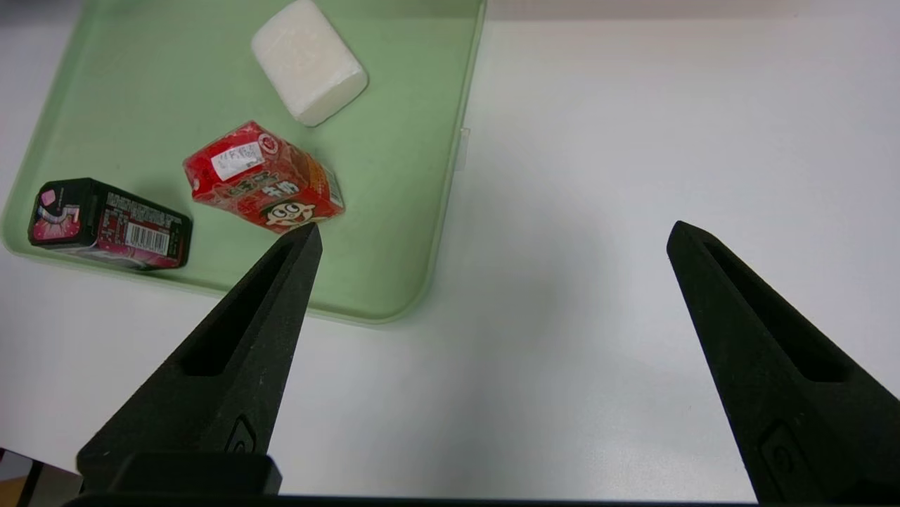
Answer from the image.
Q1. If the centre marker had to be moved to sit on the red carton located at (257,178), should the marker go left or right? Answer in JSON.
A1. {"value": "left"}

Q2. To centre the white block located at (311,65) in the photo, should the white block located at (311,65) be slid left or right, as seen from the camera? Answer in JSON.
A2. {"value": "right"}

Q3. Would you need to add to the red carton located at (257,178)'s x-coordinate to reach the centre's x? Answer in JSON.
A3. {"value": "yes"}

Q4. If this photo were cut into a left photo and a right photo, which one, left or right, would the white block located at (311,65) mostly fit into? Answer in JSON.
A4. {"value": "left"}

